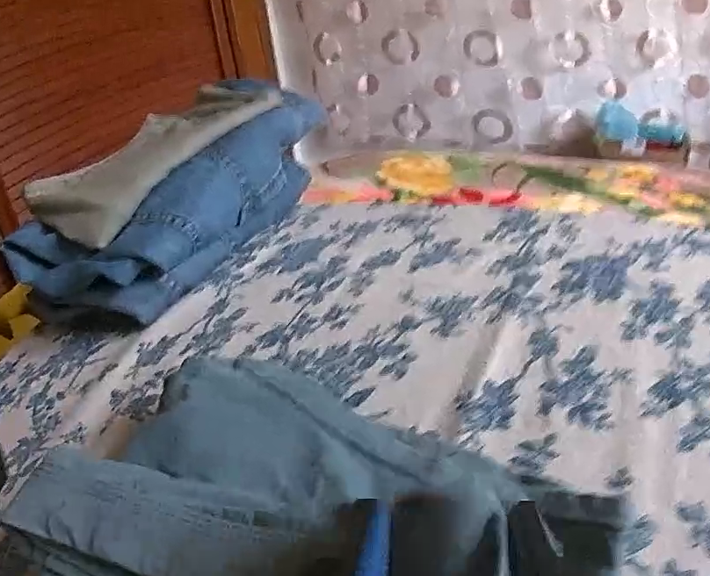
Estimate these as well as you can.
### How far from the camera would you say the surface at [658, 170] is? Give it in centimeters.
125 cm.

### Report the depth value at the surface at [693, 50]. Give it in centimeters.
155 cm.

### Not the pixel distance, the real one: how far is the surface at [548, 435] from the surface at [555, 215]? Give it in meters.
0.25 m.

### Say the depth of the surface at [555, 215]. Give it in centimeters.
44 cm.

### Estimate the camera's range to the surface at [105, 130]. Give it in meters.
0.97 m.

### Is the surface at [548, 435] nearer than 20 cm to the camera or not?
No.

